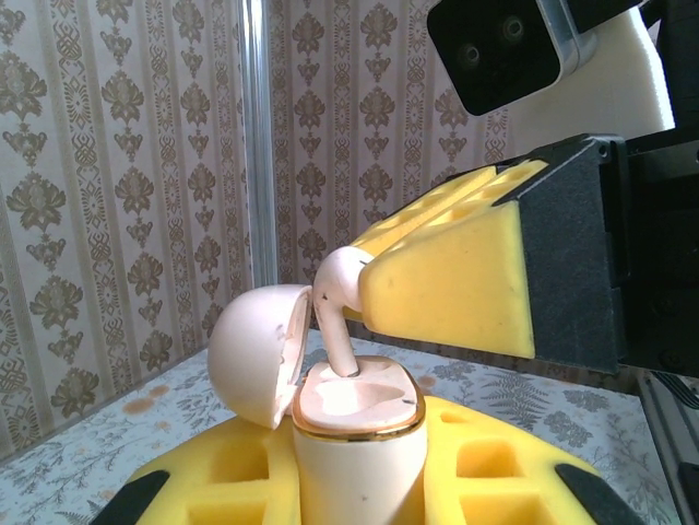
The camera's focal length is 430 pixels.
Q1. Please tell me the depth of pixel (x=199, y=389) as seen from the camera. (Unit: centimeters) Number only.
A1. 65.2

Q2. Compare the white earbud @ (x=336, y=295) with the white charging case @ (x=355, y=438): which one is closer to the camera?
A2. white charging case

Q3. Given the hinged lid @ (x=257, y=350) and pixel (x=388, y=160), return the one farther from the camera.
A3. pixel (x=388, y=160)

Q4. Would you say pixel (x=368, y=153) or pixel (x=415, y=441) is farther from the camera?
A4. pixel (x=368, y=153)

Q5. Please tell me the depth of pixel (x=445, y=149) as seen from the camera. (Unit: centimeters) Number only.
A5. 73.4

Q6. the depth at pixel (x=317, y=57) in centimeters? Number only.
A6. 79.4

